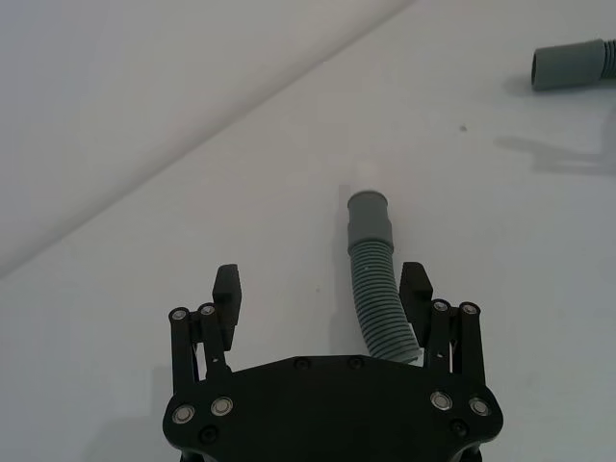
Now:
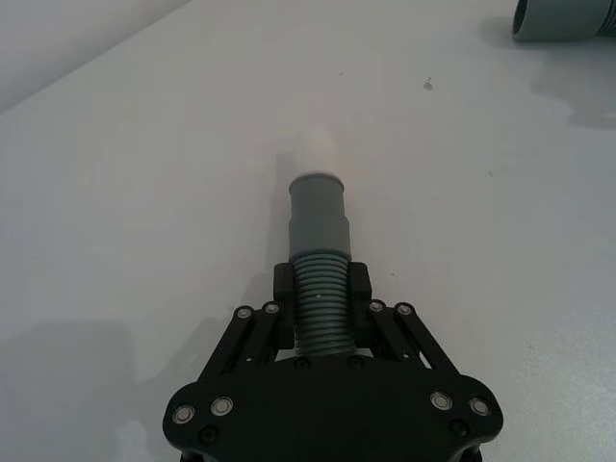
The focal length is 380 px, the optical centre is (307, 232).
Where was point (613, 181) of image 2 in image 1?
out of view
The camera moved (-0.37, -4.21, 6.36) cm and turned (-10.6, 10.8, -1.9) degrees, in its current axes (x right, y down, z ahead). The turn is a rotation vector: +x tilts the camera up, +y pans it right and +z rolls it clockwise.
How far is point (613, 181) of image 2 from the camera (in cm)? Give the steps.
Match in image 1: out of view, so can't triangulate
Depth by eye ~ 18.8 cm
